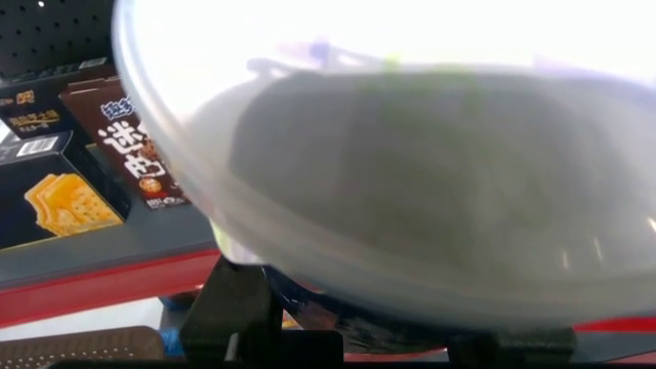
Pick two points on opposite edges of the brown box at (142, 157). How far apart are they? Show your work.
Real span ≈ 14.2 cm
Opposite edges: (84, 82), (179, 204)
Span in the image = √((179 - 84)² + (204 - 82)²) = 155 px
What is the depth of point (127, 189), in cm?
36.9
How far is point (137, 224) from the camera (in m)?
0.357
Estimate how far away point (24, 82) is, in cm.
38.9
